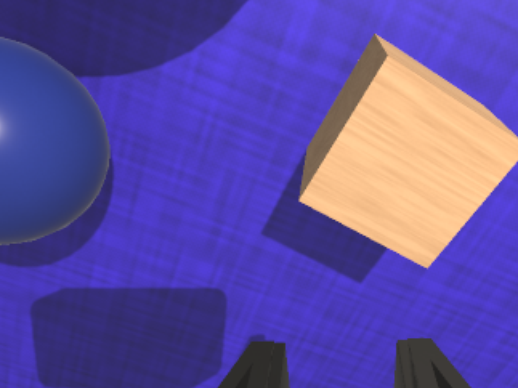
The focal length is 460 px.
**How far to the left or right of where the gripper is pointing is the block? I need it in mm.**
right 20 mm

**What is the depth value of the block? I need it in mm.**
137 mm

**tell me up or down in the wrist image to point at the block**
up

